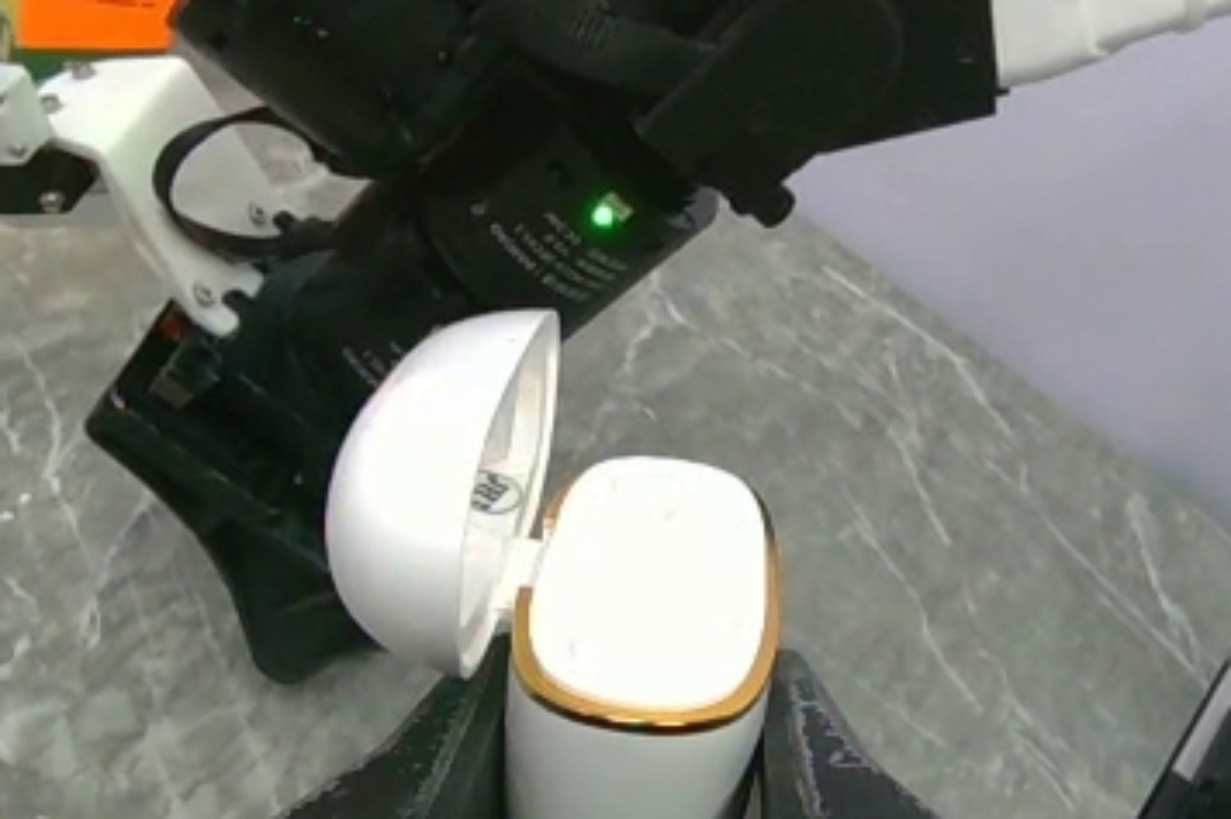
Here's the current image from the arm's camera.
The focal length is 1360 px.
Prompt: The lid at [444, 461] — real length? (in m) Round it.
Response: It's 0.03 meters long.

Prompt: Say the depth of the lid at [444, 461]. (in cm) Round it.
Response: 12 centimeters from the camera.

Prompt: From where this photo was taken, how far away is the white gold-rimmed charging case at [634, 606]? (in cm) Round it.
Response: I'd estimate 12 centimeters.

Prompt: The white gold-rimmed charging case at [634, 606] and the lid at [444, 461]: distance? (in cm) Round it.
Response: approx 2 centimeters

